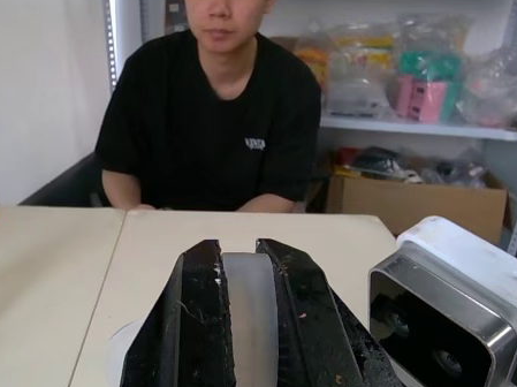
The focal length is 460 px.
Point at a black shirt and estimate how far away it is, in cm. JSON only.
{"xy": [202, 152], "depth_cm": 97.3}
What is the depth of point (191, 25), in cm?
85.1
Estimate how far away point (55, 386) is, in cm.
37.8
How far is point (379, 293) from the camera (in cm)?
13.9
